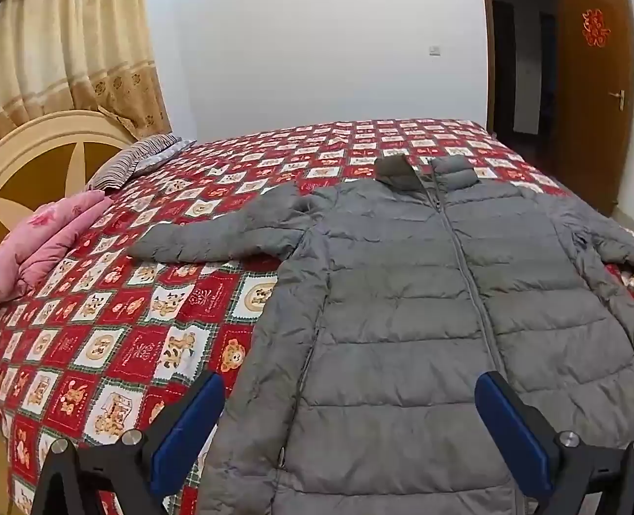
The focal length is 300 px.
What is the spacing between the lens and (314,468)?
0.188 metres

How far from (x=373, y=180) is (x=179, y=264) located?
402 millimetres

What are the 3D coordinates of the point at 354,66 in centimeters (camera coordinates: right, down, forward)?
(24.4, -145.0, 194.0)

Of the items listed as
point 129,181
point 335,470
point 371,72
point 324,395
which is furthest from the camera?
point 371,72

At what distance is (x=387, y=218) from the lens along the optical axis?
47.1cm

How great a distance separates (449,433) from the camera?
189 mm

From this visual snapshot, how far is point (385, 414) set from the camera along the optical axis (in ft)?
0.709

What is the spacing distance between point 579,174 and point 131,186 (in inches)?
122.09

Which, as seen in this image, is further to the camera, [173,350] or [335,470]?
[173,350]

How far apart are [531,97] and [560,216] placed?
4118 mm

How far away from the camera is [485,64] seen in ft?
5.689

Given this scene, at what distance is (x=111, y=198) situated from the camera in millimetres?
1054

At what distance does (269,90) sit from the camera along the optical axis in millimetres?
2115

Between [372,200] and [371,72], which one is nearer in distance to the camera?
[372,200]

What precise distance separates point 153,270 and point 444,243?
48.2cm

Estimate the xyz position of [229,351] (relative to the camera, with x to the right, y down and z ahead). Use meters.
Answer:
(-0.098, 0.101, 0.313)

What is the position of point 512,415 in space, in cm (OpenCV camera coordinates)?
(6.0, 4.8, 6.9)

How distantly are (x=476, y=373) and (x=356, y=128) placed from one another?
3.865 ft

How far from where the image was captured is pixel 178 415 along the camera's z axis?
7.7cm

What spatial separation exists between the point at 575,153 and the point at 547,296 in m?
2.633

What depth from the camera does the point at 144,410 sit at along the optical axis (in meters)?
0.256

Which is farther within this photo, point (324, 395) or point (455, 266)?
point (455, 266)

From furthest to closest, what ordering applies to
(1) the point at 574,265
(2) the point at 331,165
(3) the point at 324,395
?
(2) the point at 331,165
(1) the point at 574,265
(3) the point at 324,395
